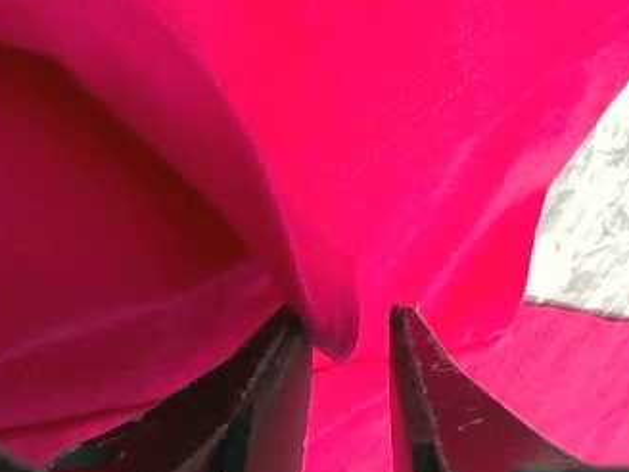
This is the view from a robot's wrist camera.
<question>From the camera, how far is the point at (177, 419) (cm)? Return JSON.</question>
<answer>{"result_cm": 9.0}</answer>
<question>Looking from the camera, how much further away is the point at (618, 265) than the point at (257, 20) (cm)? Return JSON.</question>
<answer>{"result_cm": 15.5}</answer>
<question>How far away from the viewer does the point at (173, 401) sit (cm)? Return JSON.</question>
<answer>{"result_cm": 9.6}</answer>
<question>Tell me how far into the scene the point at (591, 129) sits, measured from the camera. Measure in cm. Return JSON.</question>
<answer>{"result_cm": 20.0}</answer>
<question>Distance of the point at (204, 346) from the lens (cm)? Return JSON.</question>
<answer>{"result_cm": 14.6}</answer>
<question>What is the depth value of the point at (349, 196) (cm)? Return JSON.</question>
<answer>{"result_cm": 15.5}</answer>
